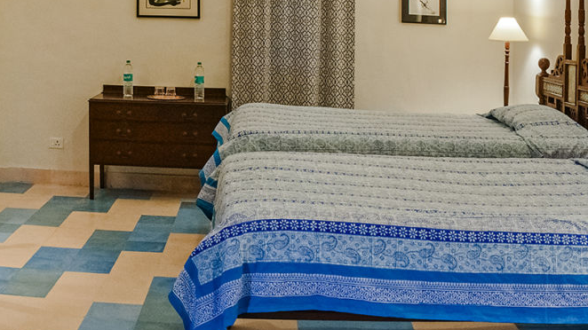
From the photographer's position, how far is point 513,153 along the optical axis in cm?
479

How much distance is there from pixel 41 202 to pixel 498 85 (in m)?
3.75

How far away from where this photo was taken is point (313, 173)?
147 inches

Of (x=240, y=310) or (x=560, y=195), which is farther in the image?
(x=560, y=195)

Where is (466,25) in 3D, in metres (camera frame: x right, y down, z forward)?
(1.35, -1.13, 6.57)

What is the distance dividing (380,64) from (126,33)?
209 cm

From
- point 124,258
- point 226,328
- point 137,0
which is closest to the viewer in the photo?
point 226,328

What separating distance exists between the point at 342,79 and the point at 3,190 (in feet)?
9.49

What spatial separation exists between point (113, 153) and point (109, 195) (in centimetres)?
38

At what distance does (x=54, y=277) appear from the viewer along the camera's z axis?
4.42 m

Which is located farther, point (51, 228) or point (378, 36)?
point (378, 36)

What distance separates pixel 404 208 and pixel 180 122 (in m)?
3.25

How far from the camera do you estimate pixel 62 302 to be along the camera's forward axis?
4.07m

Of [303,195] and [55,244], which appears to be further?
[55,244]

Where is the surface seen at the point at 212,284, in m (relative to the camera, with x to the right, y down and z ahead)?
(-0.29, 0.42, 2.83)

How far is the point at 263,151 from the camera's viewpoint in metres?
4.57

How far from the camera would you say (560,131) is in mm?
4865

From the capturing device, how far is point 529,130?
4935 millimetres

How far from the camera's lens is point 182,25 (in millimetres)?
6401

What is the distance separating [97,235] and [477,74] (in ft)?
10.9

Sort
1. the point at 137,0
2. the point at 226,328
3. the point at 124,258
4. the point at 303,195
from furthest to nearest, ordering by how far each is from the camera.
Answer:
the point at 137,0 → the point at 124,258 → the point at 303,195 → the point at 226,328

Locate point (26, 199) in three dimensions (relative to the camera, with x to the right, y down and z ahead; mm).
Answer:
(-2101, 278, 6031)

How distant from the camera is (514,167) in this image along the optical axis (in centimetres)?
413
